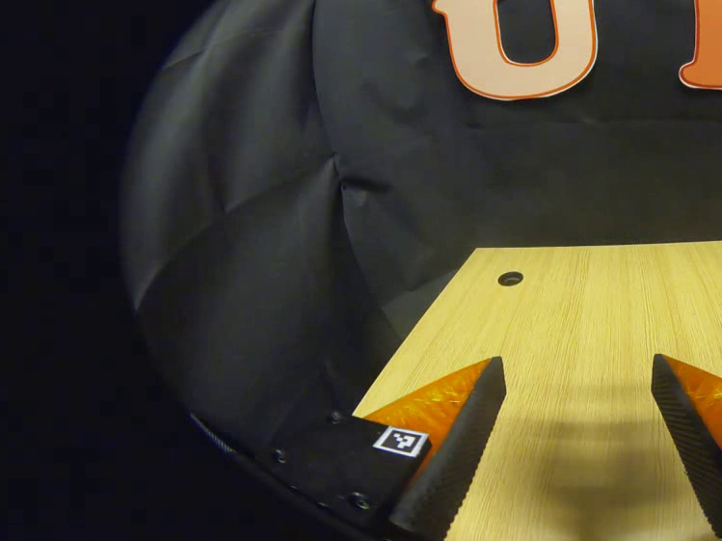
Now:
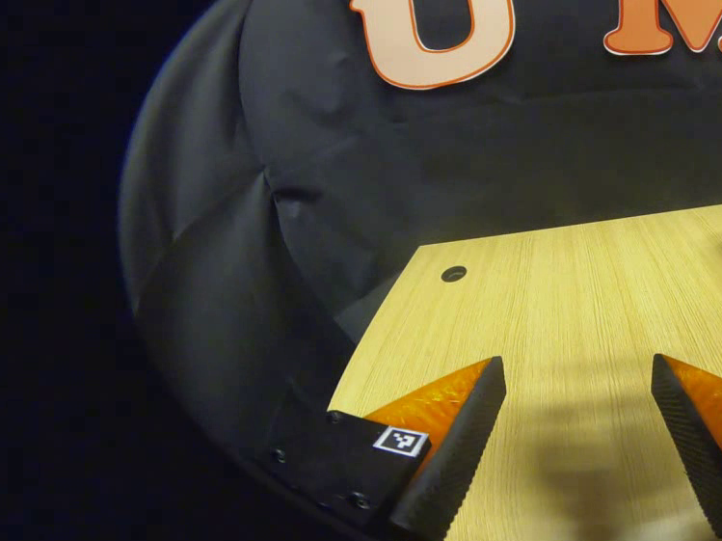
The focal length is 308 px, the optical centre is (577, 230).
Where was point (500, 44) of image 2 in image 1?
[582, 65]
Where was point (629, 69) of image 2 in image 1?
[700, 102]
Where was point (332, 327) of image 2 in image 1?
[377, 316]
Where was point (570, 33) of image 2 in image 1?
[646, 59]
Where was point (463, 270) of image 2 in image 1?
[519, 276]
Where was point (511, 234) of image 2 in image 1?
[569, 247]
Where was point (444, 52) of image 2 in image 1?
[527, 66]
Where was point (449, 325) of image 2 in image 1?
[503, 327]
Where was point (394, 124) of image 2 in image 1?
[470, 130]
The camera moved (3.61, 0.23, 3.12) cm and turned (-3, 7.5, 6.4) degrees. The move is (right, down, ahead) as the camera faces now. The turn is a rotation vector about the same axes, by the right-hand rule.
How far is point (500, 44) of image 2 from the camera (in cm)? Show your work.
In image 1: (582, 65)
Lens distortion: too large to triangulate
Depth ≈ 39.0 cm
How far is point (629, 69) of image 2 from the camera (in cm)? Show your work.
In image 1: (700, 102)
Lens distortion: too large to triangulate
Depth ≈ 43.6 cm
